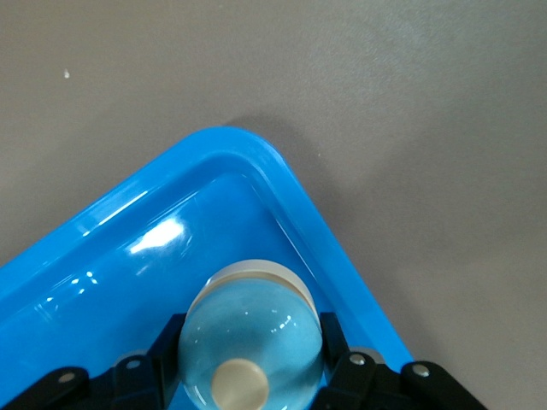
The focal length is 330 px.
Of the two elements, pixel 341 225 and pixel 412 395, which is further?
pixel 341 225

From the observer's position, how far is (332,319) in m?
0.14

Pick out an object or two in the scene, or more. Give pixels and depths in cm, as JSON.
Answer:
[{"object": "blue bell", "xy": [250, 341], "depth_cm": 11.7}]

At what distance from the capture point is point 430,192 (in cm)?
19.4

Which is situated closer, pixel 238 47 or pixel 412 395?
pixel 412 395

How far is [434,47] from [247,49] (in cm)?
10.3

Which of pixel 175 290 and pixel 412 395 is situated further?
pixel 175 290

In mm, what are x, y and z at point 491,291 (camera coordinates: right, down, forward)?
(133, 53, 202)

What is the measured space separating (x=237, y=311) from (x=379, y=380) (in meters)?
0.05

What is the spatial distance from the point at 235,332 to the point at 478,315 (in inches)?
6.58

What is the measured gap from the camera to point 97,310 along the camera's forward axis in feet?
0.69

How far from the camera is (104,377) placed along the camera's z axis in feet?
0.37

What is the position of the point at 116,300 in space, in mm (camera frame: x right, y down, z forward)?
(-101, 60, 209)

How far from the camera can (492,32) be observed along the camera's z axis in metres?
0.18

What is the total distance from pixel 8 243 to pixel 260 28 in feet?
0.68

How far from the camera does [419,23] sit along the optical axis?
0.585ft

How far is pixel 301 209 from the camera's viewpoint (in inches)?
6.53

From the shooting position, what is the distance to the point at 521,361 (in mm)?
209
